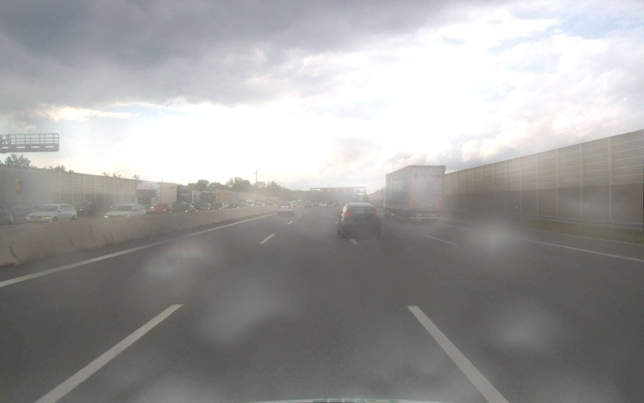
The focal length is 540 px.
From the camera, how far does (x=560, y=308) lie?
7781 millimetres

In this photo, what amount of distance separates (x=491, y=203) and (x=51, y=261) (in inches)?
2106

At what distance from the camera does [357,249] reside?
1773 centimetres

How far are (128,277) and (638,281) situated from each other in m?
10.2

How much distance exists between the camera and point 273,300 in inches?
332

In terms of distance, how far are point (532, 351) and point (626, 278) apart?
22.4 ft

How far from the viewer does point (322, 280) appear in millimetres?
10569

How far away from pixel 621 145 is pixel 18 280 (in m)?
34.9

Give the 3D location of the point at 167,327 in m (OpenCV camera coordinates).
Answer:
(-1.94, 1.50, 6.60)

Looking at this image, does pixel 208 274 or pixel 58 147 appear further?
pixel 58 147

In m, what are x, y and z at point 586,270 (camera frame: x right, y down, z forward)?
(6.00, 1.58, 12.53)

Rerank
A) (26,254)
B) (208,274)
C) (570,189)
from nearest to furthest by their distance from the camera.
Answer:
(208,274) → (26,254) → (570,189)

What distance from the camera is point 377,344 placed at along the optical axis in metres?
5.79

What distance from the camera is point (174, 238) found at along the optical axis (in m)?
21.8

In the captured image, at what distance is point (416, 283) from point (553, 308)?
290 centimetres

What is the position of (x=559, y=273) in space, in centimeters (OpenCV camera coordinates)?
(510, 157, 1187)

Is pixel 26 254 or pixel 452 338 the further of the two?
pixel 26 254

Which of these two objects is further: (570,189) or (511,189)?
(511,189)

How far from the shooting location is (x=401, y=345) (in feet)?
19.1

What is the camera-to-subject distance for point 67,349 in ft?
18.5

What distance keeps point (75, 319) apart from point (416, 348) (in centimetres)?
440

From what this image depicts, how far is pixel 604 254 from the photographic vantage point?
659 inches

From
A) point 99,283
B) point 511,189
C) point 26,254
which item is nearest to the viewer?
point 99,283
